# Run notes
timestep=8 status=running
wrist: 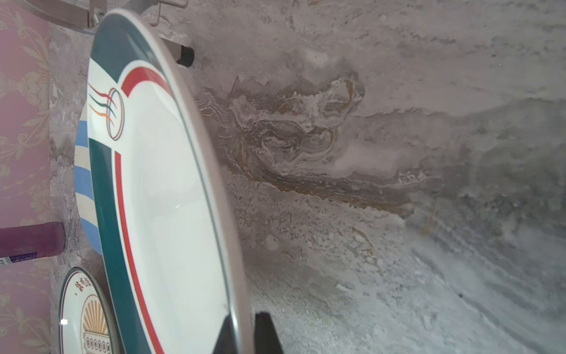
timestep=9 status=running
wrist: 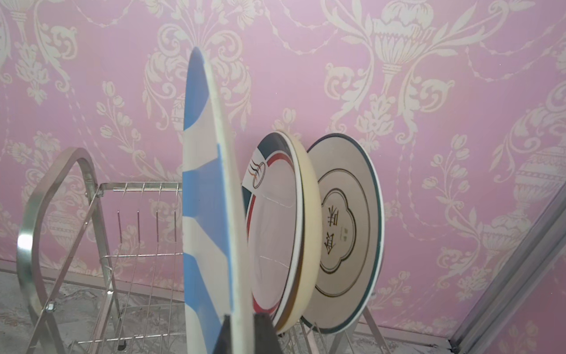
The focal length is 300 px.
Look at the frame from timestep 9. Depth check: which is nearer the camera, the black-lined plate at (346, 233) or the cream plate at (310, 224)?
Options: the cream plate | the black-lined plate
the cream plate
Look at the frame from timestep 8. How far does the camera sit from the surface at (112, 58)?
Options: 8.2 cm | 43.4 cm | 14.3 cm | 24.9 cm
14.3 cm
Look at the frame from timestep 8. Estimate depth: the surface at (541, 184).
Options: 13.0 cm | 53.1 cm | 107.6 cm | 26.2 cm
13.0 cm
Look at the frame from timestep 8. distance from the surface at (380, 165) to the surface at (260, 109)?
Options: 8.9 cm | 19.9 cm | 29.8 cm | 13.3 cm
8.9 cm
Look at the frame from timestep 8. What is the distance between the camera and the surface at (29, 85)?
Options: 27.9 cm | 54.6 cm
54.6 cm
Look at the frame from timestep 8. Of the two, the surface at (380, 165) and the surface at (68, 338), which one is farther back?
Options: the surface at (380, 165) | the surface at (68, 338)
the surface at (68, 338)
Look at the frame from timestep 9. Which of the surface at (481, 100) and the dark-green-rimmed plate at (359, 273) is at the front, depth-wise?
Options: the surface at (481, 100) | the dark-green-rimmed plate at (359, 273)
the dark-green-rimmed plate at (359, 273)
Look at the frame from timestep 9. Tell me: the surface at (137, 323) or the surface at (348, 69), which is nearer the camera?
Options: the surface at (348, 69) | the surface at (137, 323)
the surface at (348, 69)
